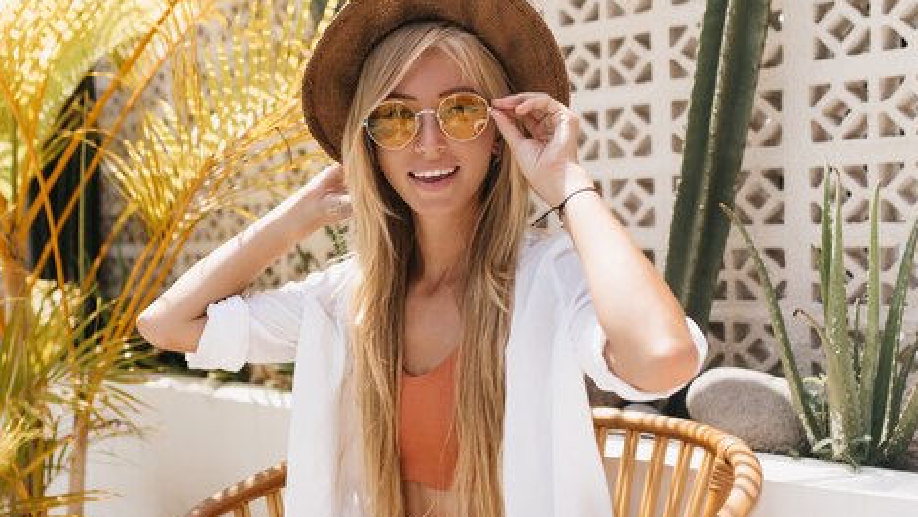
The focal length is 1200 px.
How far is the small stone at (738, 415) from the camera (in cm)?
233.8
